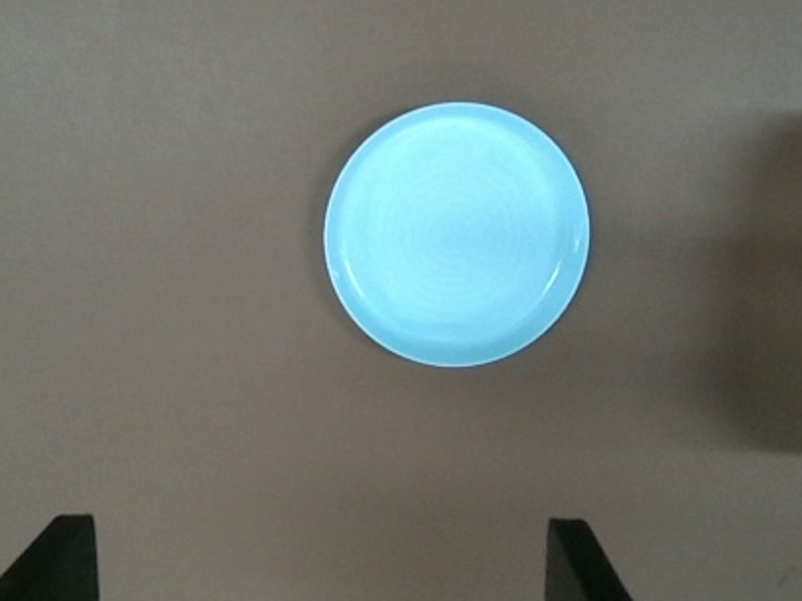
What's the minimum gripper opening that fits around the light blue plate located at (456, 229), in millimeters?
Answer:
About 184 millimeters.
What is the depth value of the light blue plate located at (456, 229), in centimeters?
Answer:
Close to 54.7 centimeters.
